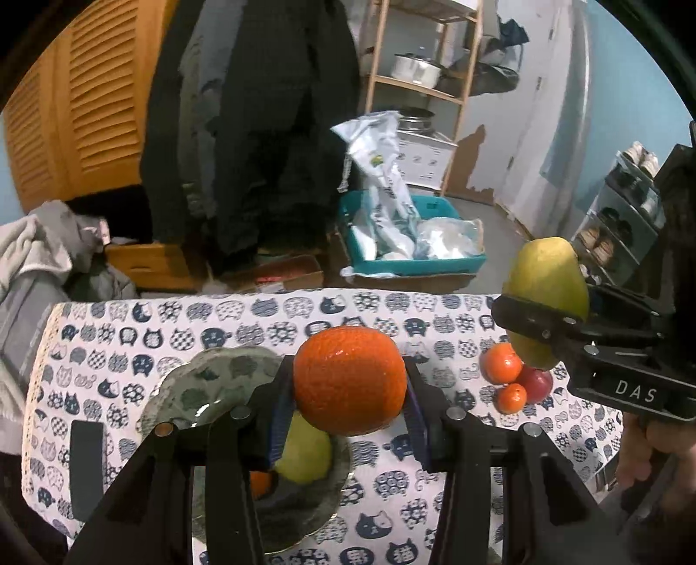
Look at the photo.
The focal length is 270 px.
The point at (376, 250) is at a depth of 61.6 centimeters.
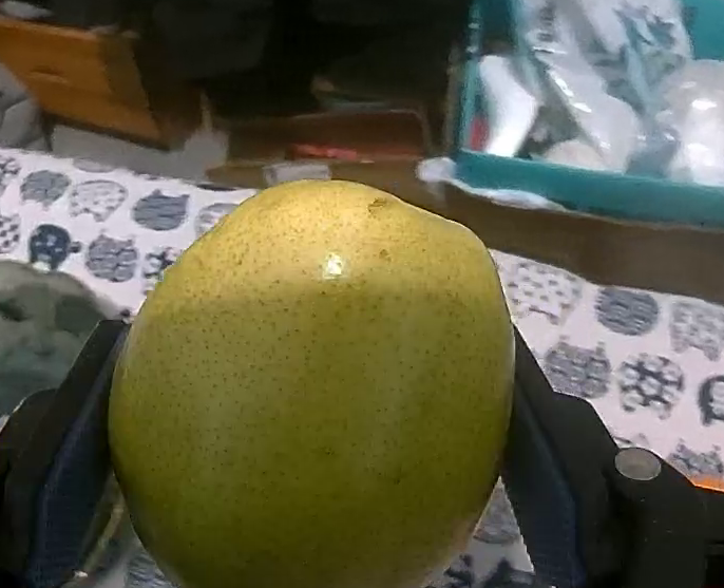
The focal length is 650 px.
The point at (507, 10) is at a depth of 57.6 centimeters.
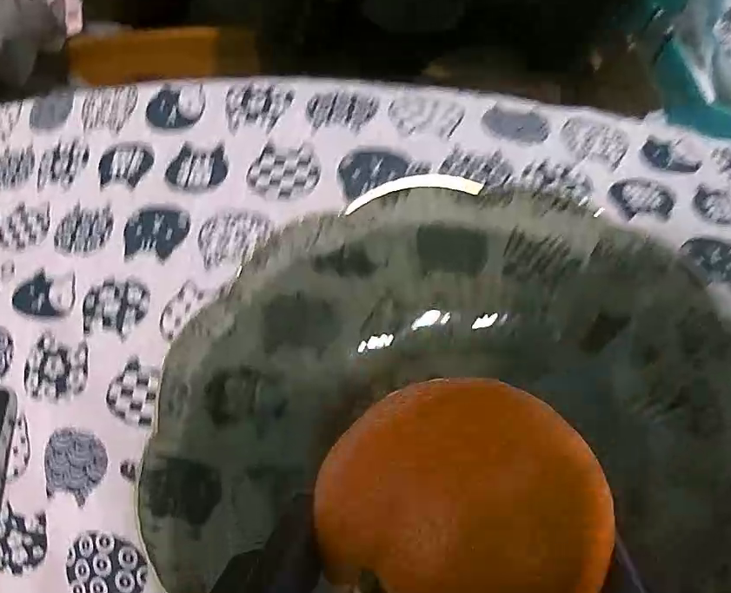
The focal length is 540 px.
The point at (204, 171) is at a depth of 29.6 centimeters.
